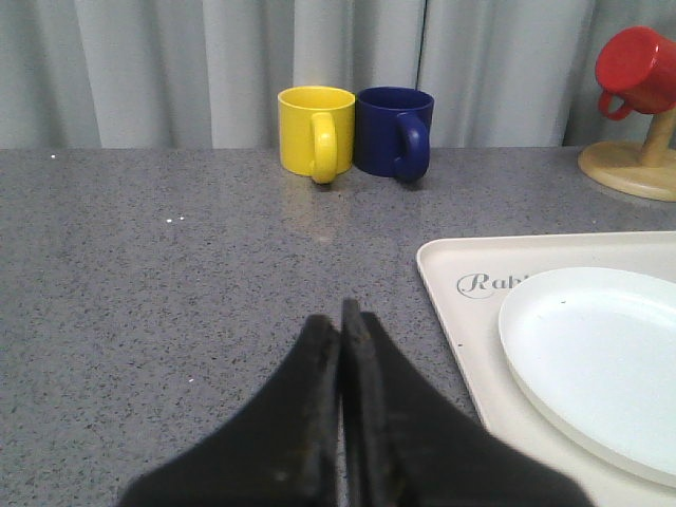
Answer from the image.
Prompt: What's the depth of the spot at (528, 258) in this frame, in meters? Roughly is fine.
Response: ~0.46 m

Prompt: Let me check the distance from the spot at (596, 472) to the spot at (594, 176). Report lengths in meters. Roughly is fine.
Response: ~0.41 m

Prompt: How far is the spot at (593, 292) to the spot at (528, 258), in meters? Roughly is fine.
Response: ~0.06 m

Prompt: What's the distance to the spot at (519, 42) from the camera position, in meters? Roughly is fine.
Response: ~0.62 m

Prompt: Out of the spot at (417, 206) and the spot at (38, 311), which is closer in?
Response: the spot at (38, 311)

Prompt: Depth check: is the spot at (593, 292) in front of the spot at (596, 472) from the camera's point of view?
Response: no

